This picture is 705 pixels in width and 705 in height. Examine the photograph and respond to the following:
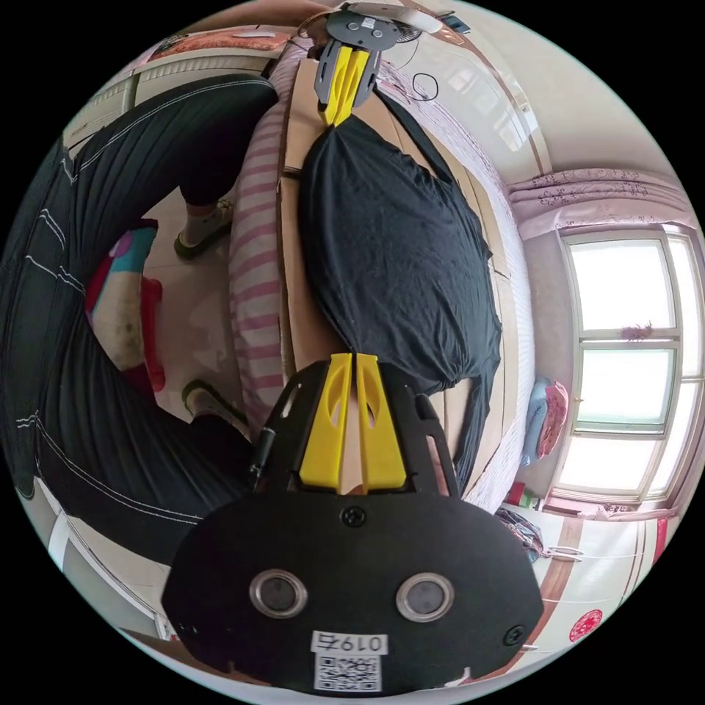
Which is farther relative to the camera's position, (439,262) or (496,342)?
(496,342)

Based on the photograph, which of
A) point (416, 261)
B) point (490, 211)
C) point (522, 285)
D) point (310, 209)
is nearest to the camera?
point (310, 209)

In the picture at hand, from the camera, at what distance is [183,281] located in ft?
2.761

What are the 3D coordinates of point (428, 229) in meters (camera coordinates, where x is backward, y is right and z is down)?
(-0.481, 0.212, -0.351)

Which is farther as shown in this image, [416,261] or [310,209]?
[416,261]

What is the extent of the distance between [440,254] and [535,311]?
8.961 feet

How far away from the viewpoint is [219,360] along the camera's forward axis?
38.63 inches

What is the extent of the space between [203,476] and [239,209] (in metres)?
0.489

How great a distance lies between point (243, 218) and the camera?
317 millimetres

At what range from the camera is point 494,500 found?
123.0 centimetres

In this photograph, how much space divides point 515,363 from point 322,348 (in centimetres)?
138.6

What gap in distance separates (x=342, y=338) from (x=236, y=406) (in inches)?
38.89

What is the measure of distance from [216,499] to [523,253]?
11.053 feet

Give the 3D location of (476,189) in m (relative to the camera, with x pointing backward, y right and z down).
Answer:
(-0.902, 0.789, -1.062)

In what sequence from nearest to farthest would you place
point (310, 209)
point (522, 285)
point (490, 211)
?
point (310, 209) < point (490, 211) < point (522, 285)

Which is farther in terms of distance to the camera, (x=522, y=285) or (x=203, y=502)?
(x=522, y=285)

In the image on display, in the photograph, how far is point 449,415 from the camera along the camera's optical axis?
0.545 meters

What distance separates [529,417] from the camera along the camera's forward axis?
1.783 metres

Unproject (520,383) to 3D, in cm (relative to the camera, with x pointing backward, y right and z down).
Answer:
(-138.1, 140.7, 20.9)

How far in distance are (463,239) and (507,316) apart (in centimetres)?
67.7

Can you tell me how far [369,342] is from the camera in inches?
14.31

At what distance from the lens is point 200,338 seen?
0.918 m

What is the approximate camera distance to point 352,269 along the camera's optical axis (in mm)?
343
